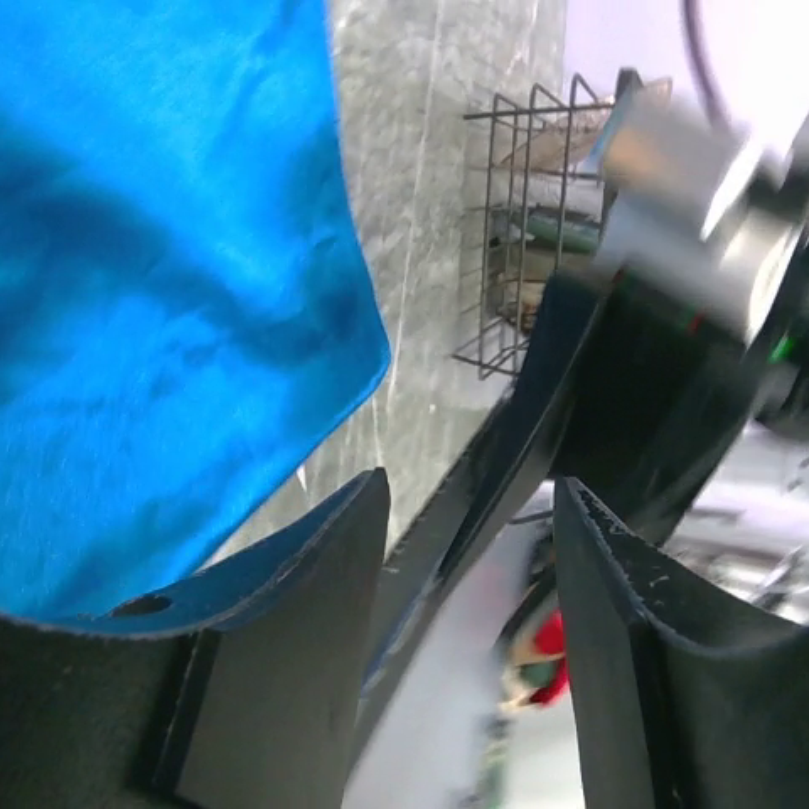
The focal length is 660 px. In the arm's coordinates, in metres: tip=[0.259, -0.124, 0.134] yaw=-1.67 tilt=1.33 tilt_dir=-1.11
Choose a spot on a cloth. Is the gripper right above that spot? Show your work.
Cloth: pixel (171, 329)
Going straight down, the gripper lands at: (54, 427)
Error right in the picture ≈ 0.048 m
Error up in the picture ≈ 0.018 m
Picture right, in the arm's axes = (cos(yaw), sin(yaw)) = (cos(-1.67), sin(-1.67)) = (-0.099, -0.995)
Picture up, in the arm's axes = (-sin(yaw), cos(yaw)) = (0.995, -0.099)
Move = error right * picture right + error up * picture up = 0.048 * (-0.099, -0.995) + 0.018 * (0.995, -0.099) = (0.013, -0.050) m
New position = tip + move = (0.259, -0.124) + (0.013, -0.050) = (0.272, -0.174) m
Length of the move = sqrt(0.013^2 + (-0.050)^2) = 0.052 m
Lined up (within 0.02 m)? 0.052 >= 0.02, so no
